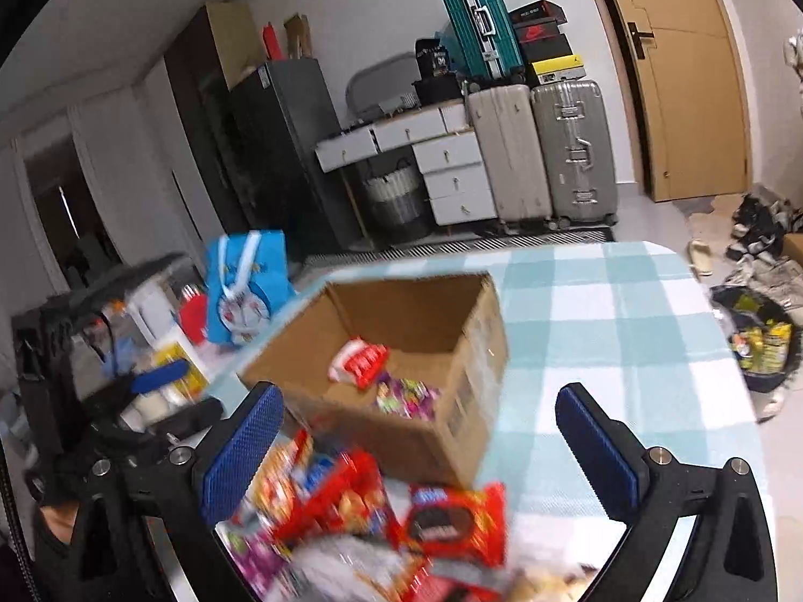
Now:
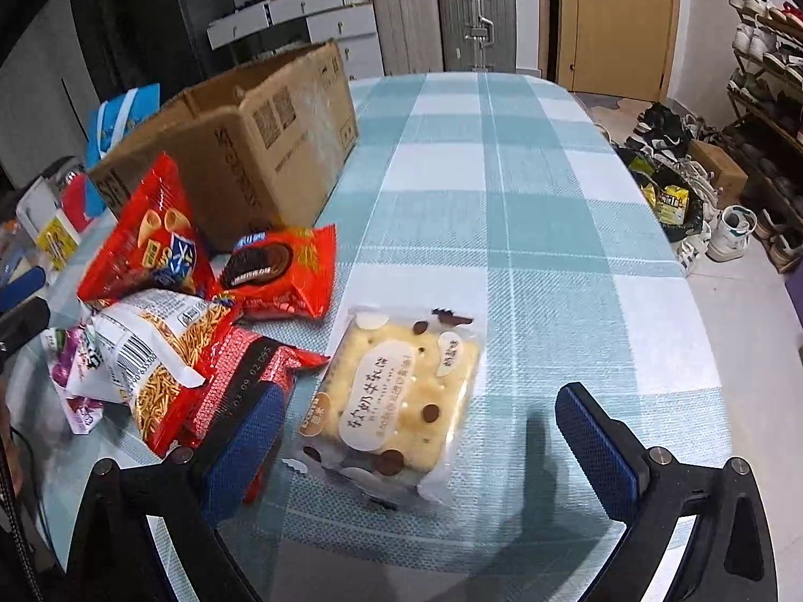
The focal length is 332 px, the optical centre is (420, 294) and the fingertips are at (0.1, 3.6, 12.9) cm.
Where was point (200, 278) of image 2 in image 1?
[388, 527]
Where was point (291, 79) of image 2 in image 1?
[467, 357]
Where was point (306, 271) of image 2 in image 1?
[484, 531]
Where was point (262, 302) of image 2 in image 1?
[447, 553]
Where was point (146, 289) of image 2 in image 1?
[343, 538]
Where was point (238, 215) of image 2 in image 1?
[417, 470]
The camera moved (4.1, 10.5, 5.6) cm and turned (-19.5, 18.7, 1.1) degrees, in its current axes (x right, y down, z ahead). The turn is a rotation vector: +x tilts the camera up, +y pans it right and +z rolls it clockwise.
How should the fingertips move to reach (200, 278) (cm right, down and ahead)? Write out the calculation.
In image 1: (388, 527)
Lens distortion: too large to triangulate
Depth by eye ≈ 16.3 cm
Right of the camera ≈ -12.9 cm
Down from the camera ≈ -0.9 cm
From the fingertips = (right, down, depth) - fingertips = (-12.9, -0.9, 16.3) - (0.1, 3.6, 12.9) = (-13.0, -4.5, 3.4) cm
Is that point where the fingertips would close? no
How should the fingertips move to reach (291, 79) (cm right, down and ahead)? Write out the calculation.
In image 1: (467, 357)
Lens distortion: too large to triangulate
Depth by eye ≈ 16.8 cm
Right of the camera ≈ -8.3 cm
Down from the camera ≈ -13.8 cm
From the fingertips = (right, down, depth) - fingertips = (-8.3, -13.8, 16.8) - (0.1, 3.6, 12.9) = (-8.4, -17.4, 3.9) cm
Is that point where the fingertips would close? no
